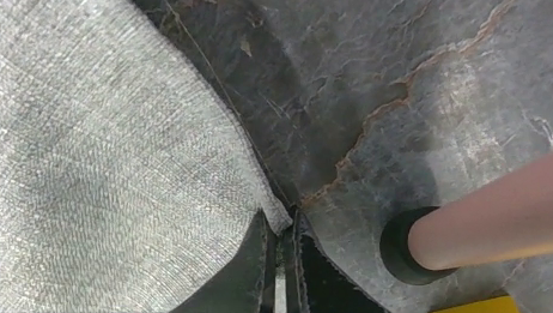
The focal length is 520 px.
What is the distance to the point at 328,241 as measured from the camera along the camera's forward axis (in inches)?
6.03

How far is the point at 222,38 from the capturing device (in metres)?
0.141

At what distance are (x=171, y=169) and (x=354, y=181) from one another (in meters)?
0.054

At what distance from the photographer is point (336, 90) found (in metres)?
0.140

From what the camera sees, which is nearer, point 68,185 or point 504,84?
point 504,84

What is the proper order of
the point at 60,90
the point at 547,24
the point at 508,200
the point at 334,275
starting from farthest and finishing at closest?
the point at 60,90
the point at 547,24
the point at 334,275
the point at 508,200

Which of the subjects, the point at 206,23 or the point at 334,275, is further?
the point at 206,23

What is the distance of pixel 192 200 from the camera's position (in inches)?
6.19

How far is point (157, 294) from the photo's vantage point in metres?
0.170

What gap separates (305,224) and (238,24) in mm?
56

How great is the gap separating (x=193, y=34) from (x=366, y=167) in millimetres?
60

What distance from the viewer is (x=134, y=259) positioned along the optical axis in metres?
0.168

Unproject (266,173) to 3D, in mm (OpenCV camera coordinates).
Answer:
(-3, 5, 150)

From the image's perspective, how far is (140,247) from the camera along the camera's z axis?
166 millimetres

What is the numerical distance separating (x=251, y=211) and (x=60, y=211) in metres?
0.061

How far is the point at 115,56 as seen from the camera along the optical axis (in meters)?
0.145

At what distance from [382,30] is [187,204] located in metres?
0.076

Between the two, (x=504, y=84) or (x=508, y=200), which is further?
(x=504, y=84)

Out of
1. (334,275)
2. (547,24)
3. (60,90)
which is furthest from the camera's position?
(60,90)

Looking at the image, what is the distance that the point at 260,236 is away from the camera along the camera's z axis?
119 mm

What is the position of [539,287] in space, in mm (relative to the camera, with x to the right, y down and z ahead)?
(76, 38, 147)

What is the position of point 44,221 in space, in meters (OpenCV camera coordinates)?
(-0.073, 0.020, 0.164)
